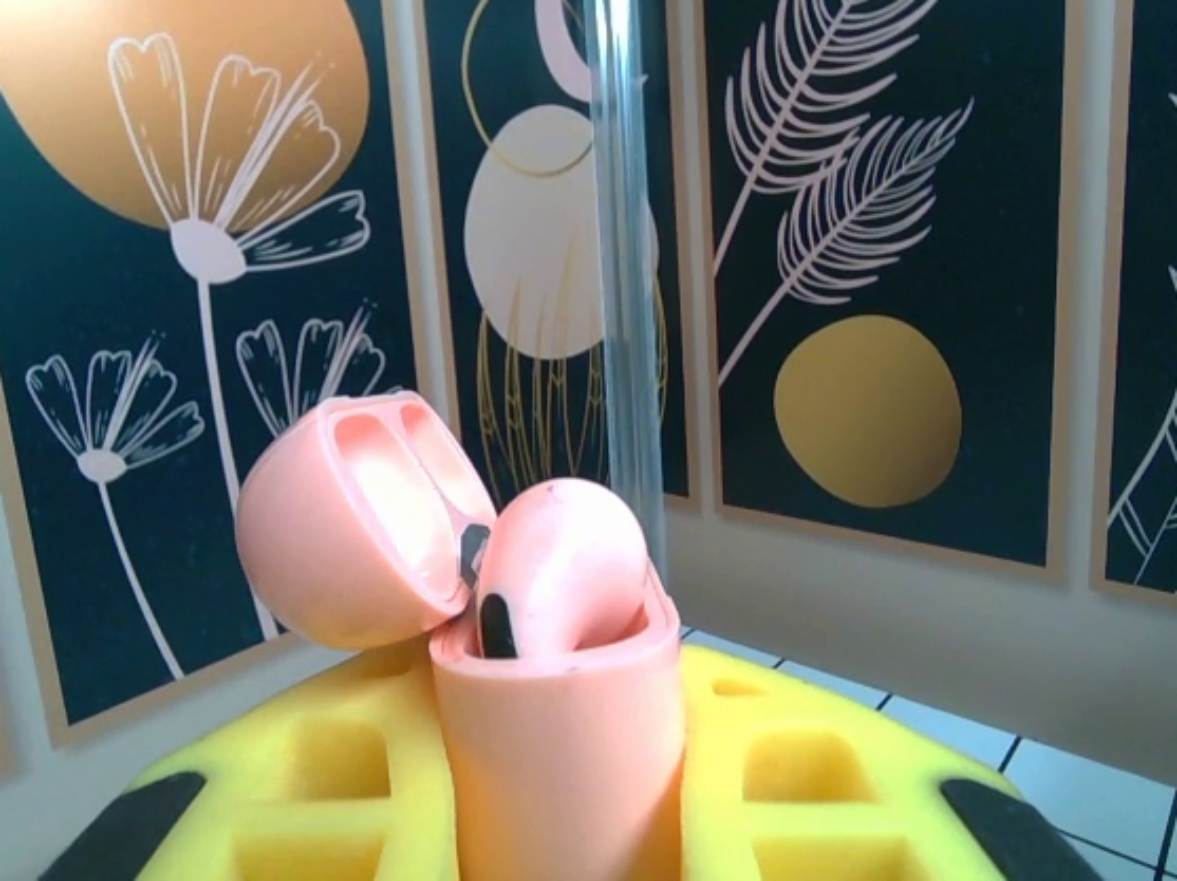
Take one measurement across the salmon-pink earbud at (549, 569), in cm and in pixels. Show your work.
True size ≈ 1.6 cm
Opposite edges: (480, 569), (647, 569)
Size in the image = 647 - 480 = 167 px
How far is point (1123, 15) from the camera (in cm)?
58.0
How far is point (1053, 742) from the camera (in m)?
0.695
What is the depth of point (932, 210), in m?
0.691
